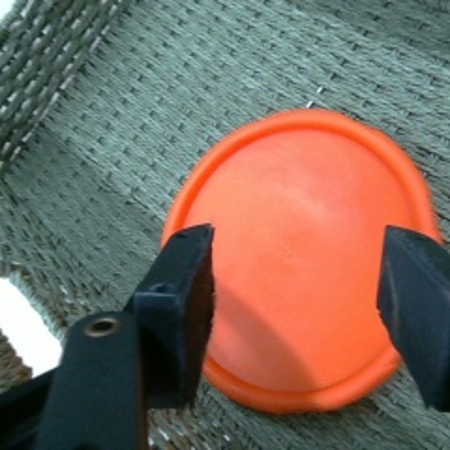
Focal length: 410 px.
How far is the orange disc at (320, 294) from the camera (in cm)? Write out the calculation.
Real size ≈ 15.0 cm
Edges: (263, 119), (355, 401)
Apparent size = √((355 - 263)² + (401 - 119)²) = 297 px
Depth = focal length × real size / apparent size = 410 × 15.0 / 297 = 20.7 cm
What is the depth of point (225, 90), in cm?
26.7
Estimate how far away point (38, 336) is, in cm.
28.0
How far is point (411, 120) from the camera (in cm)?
21.8
